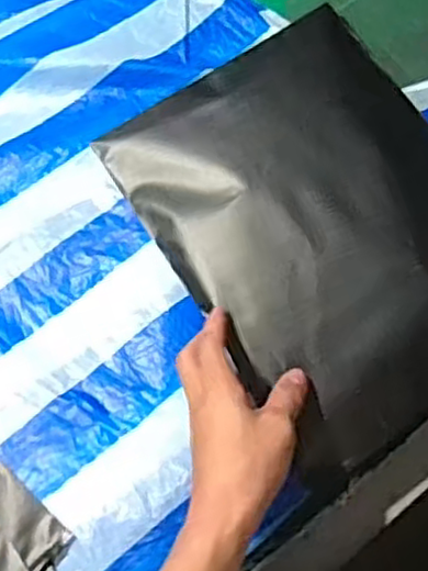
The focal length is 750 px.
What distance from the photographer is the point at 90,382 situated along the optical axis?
625 millimetres

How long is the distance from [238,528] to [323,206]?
0.831 feet

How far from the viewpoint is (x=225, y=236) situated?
59.6 centimetres

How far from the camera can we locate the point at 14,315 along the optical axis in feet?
2.149

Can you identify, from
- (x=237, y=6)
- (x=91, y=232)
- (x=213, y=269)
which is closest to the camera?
(x=213, y=269)

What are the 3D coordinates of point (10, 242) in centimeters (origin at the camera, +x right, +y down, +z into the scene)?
(-18.0, -4.1, 67.9)

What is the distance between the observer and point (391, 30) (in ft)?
2.385

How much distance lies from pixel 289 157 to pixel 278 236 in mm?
72

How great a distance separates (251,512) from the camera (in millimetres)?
475

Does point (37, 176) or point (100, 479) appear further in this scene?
point (37, 176)

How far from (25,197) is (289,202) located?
0.250m

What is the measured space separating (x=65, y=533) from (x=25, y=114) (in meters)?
0.382

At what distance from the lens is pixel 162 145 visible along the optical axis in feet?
2.062

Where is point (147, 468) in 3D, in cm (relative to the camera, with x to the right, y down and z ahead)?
(-4.9, 13.6, 59.4)

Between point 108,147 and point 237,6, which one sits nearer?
point 108,147

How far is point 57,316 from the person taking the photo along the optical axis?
2.135 ft

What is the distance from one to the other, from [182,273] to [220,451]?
0.540 feet

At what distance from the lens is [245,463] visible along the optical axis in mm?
484

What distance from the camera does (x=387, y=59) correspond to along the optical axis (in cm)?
72.7

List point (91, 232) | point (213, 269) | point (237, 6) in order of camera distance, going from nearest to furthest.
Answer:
point (213, 269)
point (91, 232)
point (237, 6)

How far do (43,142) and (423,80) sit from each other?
14.70 inches

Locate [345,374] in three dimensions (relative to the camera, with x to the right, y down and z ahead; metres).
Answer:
(0.097, 0.064, 0.560)

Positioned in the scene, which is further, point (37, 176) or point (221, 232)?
point (37, 176)
